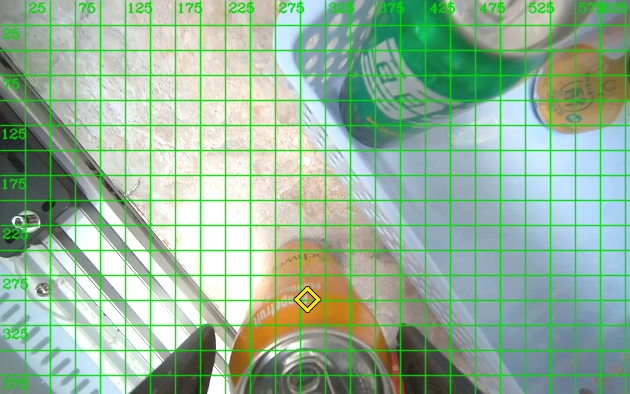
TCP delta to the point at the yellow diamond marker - 0.0 cm to the left, 1.9 cm up and 0.0 cm back
